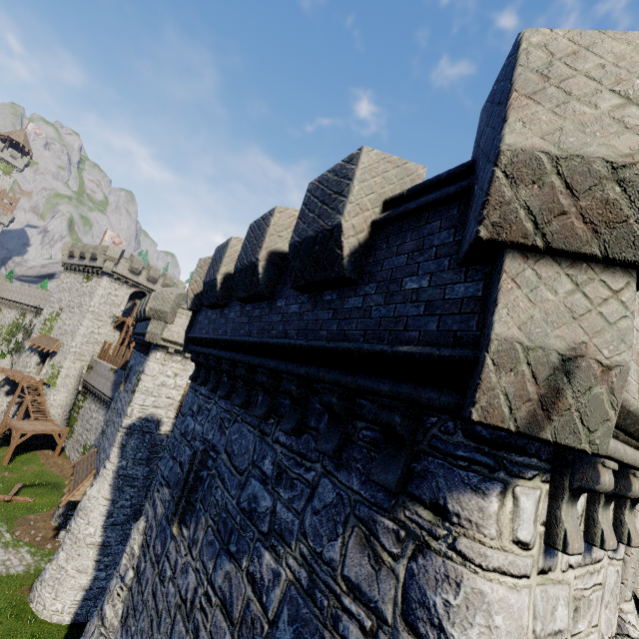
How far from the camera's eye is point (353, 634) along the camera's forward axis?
3.03 m

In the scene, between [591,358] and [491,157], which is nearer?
[591,358]

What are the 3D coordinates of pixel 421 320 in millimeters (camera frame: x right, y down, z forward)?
(984, 14, 3072)

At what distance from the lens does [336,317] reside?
4215 mm

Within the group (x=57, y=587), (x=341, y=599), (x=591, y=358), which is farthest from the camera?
(x=57, y=587)

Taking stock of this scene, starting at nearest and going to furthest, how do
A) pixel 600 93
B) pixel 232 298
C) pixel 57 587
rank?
pixel 600 93, pixel 232 298, pixel 57 587

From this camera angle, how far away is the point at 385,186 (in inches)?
173

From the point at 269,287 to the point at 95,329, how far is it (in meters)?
41.0

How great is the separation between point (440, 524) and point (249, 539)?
3.37m

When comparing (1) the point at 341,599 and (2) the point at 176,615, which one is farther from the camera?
(2) the point at 176,615

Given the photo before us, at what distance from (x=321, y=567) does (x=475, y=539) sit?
74.4 inches

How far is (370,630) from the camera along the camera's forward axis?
291cm

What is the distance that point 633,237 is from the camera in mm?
2199

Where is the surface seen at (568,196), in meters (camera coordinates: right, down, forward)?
(1.77, -0.87, 2.27)

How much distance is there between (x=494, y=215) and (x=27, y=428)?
40.9m

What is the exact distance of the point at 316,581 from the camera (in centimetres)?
359

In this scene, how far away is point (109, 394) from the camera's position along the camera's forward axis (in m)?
31.2

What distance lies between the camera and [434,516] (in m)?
2.82

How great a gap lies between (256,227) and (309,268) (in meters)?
2.85

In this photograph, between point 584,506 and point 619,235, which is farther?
point 584,506

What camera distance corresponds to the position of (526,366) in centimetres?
225

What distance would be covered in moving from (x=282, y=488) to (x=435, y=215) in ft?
13.7

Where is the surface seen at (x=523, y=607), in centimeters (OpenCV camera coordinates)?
(163, 230, 256)
